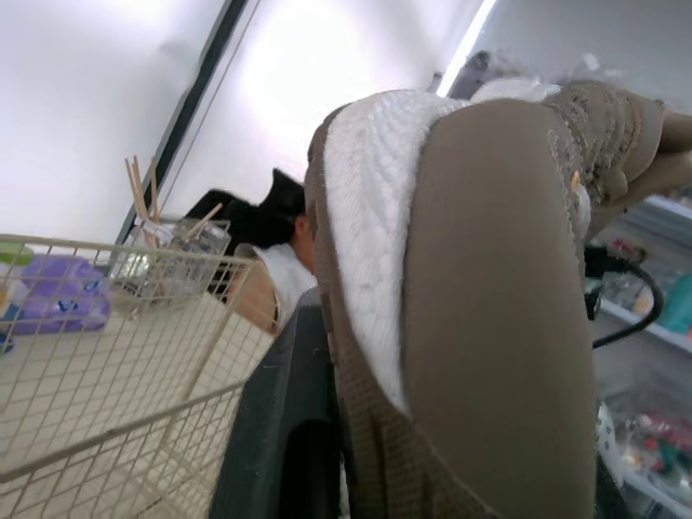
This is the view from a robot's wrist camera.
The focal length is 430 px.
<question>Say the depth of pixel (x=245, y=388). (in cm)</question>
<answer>It's about 6.7 cm away.</answer>
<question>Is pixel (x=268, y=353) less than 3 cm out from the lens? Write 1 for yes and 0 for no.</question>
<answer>0</answer>
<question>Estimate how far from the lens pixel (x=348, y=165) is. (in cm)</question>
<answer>7.0 cm, roughly.</answer>
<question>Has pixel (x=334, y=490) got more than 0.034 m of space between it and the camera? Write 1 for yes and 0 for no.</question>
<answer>1</answer>
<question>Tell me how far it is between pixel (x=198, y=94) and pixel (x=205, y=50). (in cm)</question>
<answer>~9.8 cm</answer>
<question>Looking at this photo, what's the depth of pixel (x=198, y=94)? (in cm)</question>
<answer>Maybe 98.2 cm.</answer>
